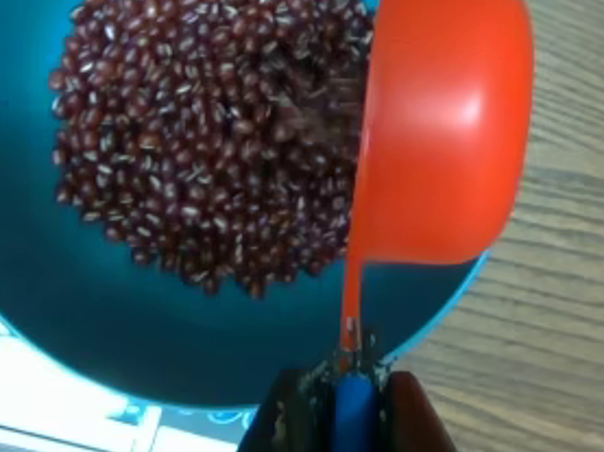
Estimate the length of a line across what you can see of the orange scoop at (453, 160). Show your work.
True size: about 2.8 cm
Edges: (361, 150), (519, 168)
Size in the image = sqrt((519 - 361)^2 + (168 - 150)^2) = 159 px
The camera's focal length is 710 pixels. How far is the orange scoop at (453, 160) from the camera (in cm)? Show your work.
Distance = focal length * true size / size in the image = 710 * 2.8 / 159 = 12.5 cm
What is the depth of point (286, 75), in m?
0.24
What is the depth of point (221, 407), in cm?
19.5
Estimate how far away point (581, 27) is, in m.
0.32
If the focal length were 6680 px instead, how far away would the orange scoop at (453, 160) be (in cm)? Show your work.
Distance = focal length * true size / size in the image = 6680 * 2.8 / 159 = 117.6 cm
